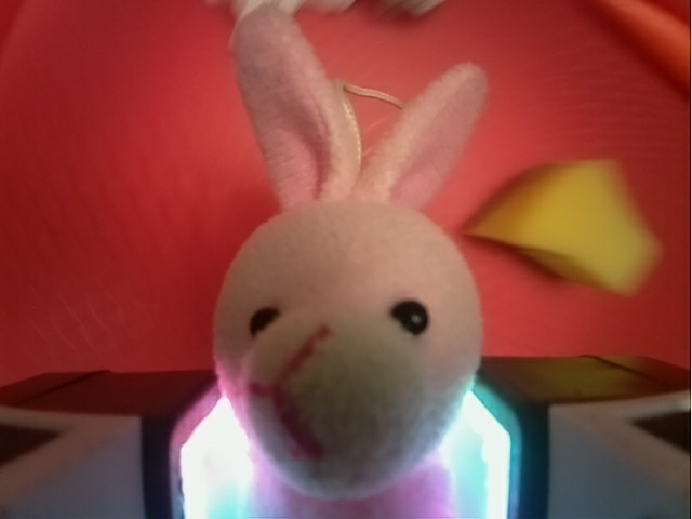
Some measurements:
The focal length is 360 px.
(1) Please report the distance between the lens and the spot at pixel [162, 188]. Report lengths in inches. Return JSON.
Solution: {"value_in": 5.8}
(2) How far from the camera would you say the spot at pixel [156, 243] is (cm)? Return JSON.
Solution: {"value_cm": 15.2}
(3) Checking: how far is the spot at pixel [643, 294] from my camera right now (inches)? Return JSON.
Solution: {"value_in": 7.5}
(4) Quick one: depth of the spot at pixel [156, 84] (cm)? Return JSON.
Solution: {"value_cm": 13.9}
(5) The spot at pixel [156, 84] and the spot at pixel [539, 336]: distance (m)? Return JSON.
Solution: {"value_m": 0.215}
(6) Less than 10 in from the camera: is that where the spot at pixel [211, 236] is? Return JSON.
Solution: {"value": true}
